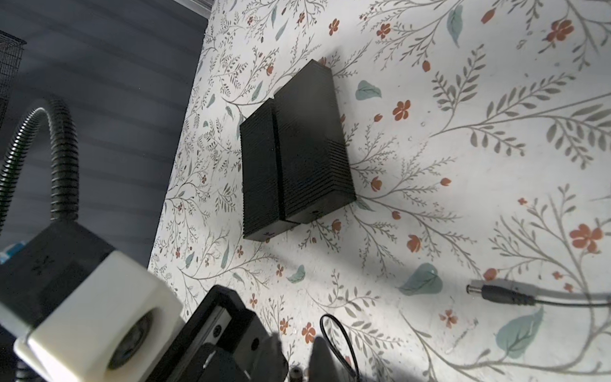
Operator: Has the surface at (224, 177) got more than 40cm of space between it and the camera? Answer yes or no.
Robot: yes
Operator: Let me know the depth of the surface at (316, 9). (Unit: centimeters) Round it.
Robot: 38cm
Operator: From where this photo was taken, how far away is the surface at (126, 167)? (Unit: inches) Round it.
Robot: 26in
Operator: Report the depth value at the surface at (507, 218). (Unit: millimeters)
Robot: 203mm
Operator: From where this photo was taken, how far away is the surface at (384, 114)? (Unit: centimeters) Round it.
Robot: 28cm
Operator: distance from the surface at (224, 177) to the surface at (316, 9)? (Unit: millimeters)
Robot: 248mm
